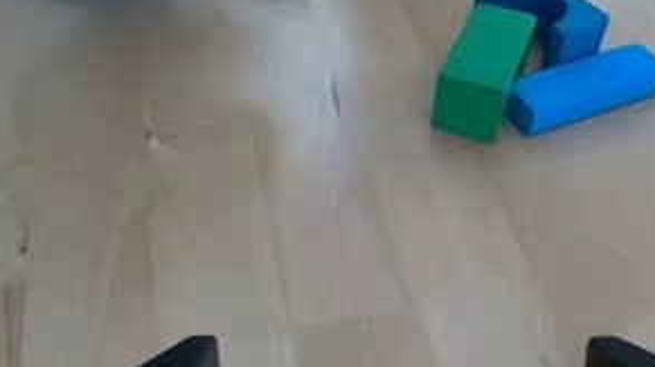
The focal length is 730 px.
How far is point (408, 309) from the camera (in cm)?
26.6
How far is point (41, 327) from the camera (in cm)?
26.0
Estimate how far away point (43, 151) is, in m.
0.320
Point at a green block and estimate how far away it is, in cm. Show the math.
Pixel: (491, 46)
Endpoints: (447, 58), (511, 82)
Size in the image = √((511 − 447)² + (82 − 58)²) = 68 px
True size ≈ 2.9 cm
Distance = focal length × true size ÷ size in the image = 730 × 2.9 ÷ 68 = 31.1 cm
